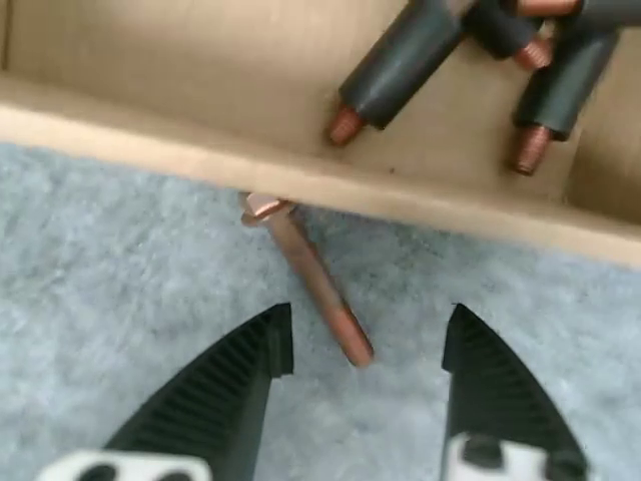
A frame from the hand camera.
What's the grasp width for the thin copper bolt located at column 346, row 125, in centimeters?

1.1 cm

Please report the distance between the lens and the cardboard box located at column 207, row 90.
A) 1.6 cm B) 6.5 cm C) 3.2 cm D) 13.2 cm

D

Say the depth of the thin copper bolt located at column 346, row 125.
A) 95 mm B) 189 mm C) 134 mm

C

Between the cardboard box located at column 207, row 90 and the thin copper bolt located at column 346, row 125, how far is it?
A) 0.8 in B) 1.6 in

B

